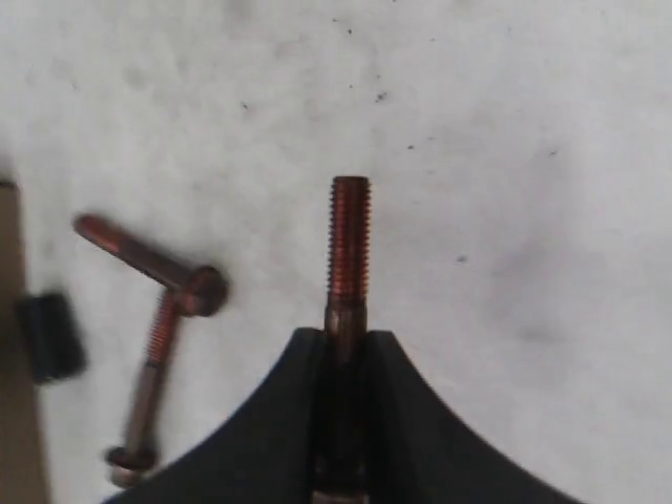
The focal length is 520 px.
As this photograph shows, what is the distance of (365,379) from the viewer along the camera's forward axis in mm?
106

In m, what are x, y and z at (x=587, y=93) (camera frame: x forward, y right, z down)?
(0.164, 0.079, -0.043)

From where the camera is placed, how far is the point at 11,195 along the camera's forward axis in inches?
9.07

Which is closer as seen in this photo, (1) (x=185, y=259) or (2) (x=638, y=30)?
(2) (x=638, y=30)

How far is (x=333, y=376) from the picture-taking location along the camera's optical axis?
0.105 metres

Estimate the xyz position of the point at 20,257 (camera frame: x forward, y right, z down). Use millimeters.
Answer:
(230, -139, 12)

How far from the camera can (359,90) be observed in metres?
0.188

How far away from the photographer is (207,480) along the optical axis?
0.063 m

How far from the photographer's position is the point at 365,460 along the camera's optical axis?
0.344 ft

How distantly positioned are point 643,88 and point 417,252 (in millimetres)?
85

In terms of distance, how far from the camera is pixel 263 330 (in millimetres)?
194

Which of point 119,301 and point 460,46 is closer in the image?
point 460,46

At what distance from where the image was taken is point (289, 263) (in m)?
0.192

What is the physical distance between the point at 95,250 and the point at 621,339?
199 millimetres

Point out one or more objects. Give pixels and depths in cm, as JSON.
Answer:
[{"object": "bench", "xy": [515, 127], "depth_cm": 17.0}]

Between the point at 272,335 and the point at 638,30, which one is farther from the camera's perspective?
the point at 272,335

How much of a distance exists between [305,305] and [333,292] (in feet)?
0.268

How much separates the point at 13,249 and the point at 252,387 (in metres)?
0.125
